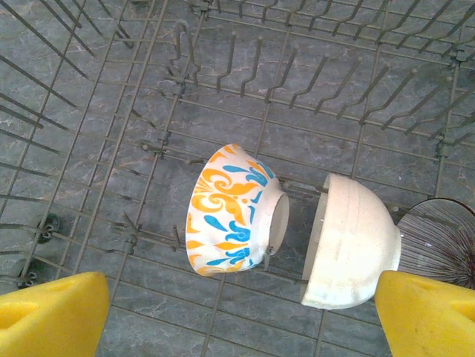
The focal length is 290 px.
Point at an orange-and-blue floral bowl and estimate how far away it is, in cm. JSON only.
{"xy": [223, 209], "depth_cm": 21.7}
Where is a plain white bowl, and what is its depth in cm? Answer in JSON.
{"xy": [352, 246], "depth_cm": 19.9}
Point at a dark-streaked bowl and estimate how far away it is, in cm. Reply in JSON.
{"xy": [441, 241], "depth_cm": 27.5}
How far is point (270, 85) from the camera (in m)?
0.38
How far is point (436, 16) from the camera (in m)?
0.36
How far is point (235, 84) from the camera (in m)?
0.38
